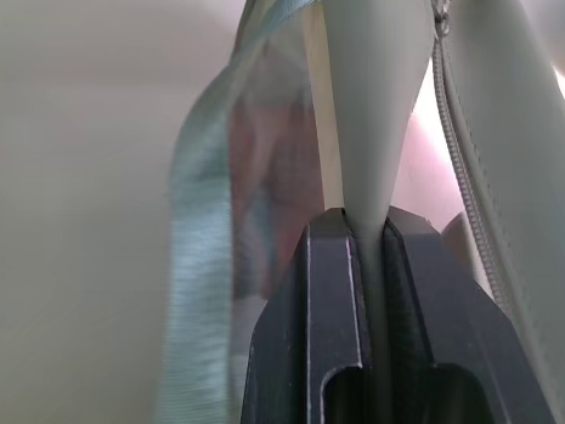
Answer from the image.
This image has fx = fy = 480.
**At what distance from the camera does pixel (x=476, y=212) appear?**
Approximately 10.0 centimeters.

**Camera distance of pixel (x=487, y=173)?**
It's roughly 10.2 centimeters from the lens.

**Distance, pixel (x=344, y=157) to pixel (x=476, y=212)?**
About 3.5 centimeters apart.

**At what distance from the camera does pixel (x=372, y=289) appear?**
7.3 centimeters from the camera.

